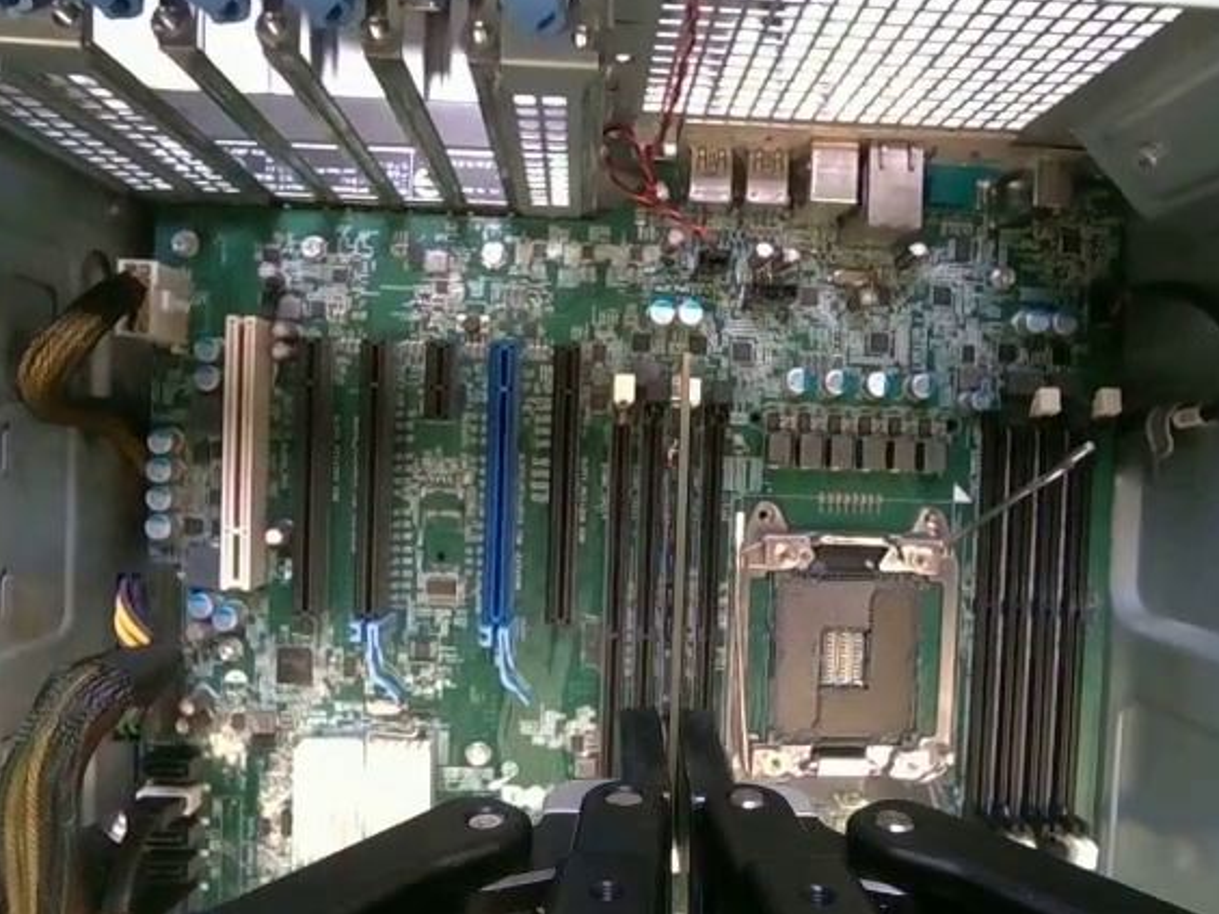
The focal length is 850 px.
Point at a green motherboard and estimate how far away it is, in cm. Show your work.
Pixel: (614, 383)
Edges: (154, 558), (974, 510)
Span in the image = sqrt((974 - 154)^2 + (558 - 510)^2) = 821 px
Real span ≈ 27.3 cm
Distance = focal length * real span / span in the image = 850 * 27.3 / 821 = 28.3 cm
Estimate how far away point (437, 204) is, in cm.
27.0
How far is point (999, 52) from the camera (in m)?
0.20
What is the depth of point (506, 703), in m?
0.28
